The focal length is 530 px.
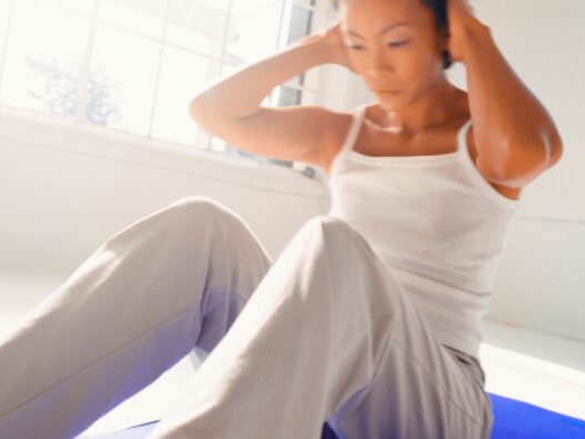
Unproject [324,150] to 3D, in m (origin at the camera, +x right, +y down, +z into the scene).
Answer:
(0.05, -0.11, 0.88)

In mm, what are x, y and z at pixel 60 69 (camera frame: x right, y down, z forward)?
(-783, -506, 1769)

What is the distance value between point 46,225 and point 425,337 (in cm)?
134

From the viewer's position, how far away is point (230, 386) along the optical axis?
36 cm

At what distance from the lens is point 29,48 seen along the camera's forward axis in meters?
1.70

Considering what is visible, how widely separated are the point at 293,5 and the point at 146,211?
1186 millimetres

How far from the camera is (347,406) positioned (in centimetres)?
47

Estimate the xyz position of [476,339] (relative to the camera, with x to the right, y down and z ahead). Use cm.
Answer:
(22, 14, 64)

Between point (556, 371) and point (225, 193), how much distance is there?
1.15 metres

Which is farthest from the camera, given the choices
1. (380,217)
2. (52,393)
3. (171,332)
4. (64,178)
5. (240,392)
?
(64,178)

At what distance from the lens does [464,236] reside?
2.10 feet

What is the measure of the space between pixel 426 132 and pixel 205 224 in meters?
0.35

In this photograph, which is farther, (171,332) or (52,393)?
(171,332)

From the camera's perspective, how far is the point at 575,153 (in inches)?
70.9

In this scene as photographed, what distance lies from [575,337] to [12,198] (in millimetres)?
1759

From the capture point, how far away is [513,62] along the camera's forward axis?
1996mm

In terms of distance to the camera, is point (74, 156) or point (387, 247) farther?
point (74, 156)

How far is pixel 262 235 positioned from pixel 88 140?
708mm

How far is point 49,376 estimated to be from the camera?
471mm

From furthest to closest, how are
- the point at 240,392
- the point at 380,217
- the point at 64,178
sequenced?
the point at 64,178 → the point at 380,217 → the point at 240,392

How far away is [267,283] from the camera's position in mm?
440

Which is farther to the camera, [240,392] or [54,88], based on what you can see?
[54,88]

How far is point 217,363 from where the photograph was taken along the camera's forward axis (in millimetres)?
386
